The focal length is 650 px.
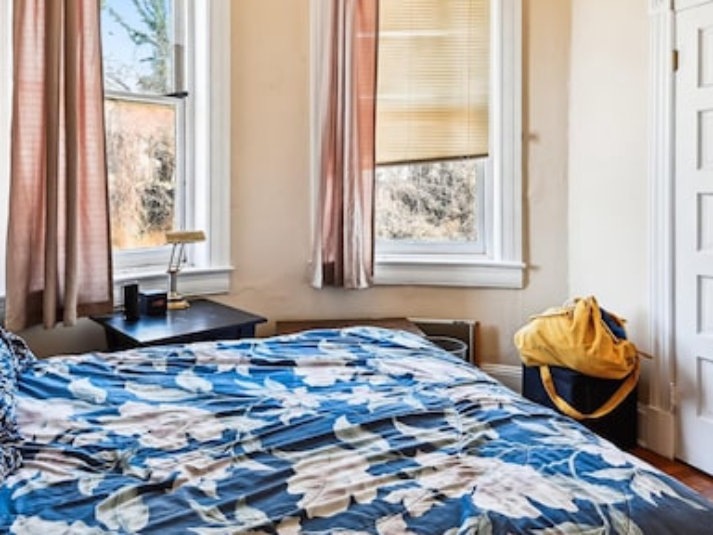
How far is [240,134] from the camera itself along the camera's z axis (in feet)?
10.8

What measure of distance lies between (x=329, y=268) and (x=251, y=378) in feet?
5.17

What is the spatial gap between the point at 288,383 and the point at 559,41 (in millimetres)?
2506

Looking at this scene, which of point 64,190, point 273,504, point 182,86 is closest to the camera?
point 273,504

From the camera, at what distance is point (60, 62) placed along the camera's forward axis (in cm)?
251

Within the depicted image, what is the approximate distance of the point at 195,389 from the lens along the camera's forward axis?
177 centimetres

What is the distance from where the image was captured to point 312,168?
340 centimetres

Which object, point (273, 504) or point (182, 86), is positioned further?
point (182, 86)

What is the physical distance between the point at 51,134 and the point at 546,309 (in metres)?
2.54

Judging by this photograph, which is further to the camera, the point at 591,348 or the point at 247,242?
the point at 247,242

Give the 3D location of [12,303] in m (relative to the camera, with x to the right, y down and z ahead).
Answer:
(-1.33, 0.14, 2.47)

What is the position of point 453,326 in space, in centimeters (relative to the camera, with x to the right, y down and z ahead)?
(52, 31, 351)

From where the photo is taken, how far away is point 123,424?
151 centimetres

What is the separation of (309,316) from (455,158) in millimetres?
1166

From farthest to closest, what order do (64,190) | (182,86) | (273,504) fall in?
(182,86)
(64,190)
(273,504)

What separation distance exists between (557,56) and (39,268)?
8.87 feet

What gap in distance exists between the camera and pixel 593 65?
3.21m

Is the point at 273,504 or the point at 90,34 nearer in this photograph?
the point at 273,504

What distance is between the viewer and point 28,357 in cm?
190

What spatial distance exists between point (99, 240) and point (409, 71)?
6.04 ft

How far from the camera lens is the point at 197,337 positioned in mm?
2542

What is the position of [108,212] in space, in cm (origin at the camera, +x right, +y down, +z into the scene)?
(-106, -24, 272)

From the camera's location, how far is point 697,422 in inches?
109
